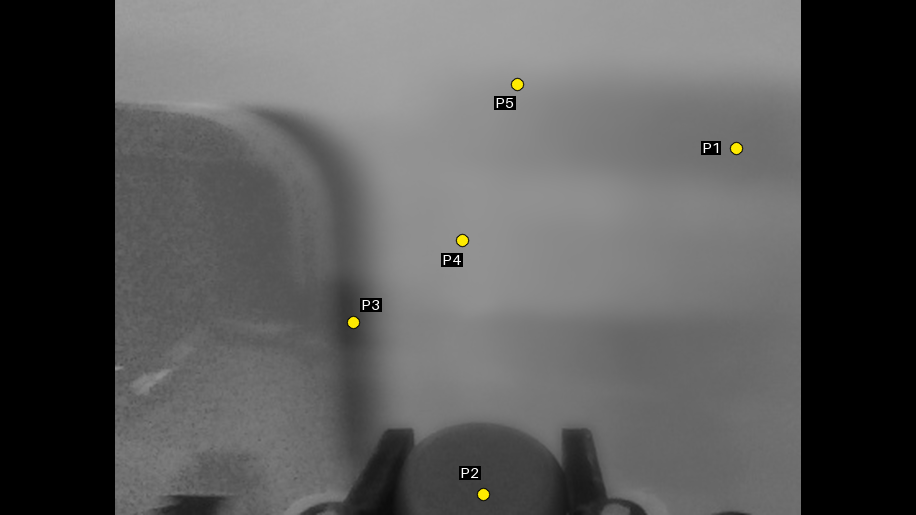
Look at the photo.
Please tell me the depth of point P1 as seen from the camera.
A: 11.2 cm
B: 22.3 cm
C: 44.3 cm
B
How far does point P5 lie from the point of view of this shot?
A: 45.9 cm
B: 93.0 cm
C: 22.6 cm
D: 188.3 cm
C
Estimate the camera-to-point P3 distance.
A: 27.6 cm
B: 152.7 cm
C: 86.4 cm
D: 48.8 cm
A
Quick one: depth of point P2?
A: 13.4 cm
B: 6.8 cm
A
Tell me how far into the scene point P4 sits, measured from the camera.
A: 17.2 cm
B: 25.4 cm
B
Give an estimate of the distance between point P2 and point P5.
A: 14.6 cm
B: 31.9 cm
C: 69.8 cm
A
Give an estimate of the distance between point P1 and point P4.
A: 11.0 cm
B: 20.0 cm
A
